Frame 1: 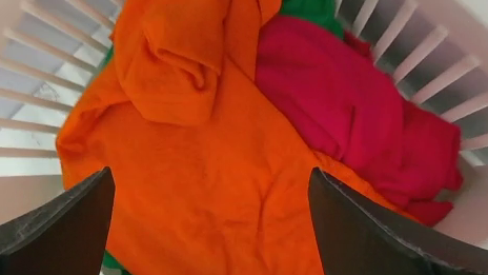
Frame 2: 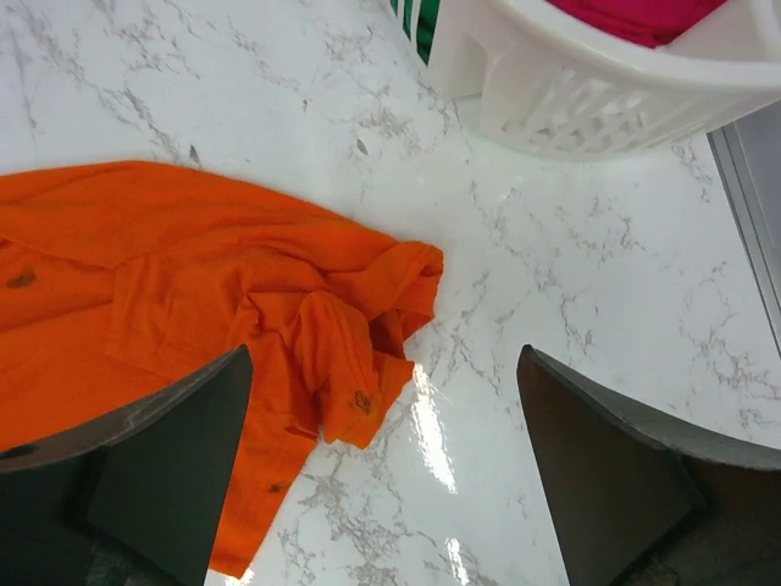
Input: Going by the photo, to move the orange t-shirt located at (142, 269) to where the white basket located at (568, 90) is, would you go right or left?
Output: Right
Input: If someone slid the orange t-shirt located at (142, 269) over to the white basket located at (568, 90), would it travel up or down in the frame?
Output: Up
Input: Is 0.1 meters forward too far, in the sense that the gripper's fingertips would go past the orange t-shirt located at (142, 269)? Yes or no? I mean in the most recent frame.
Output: No
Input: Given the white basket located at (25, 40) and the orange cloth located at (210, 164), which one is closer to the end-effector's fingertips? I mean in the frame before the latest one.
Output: The orange cloth
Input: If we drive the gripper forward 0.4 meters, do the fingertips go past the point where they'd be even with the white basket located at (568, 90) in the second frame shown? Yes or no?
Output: Yes
